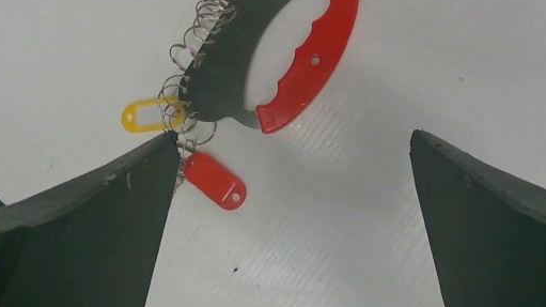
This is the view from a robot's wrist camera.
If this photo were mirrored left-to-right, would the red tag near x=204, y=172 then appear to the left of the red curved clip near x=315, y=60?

no

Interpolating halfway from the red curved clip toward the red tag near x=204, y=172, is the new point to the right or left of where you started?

left

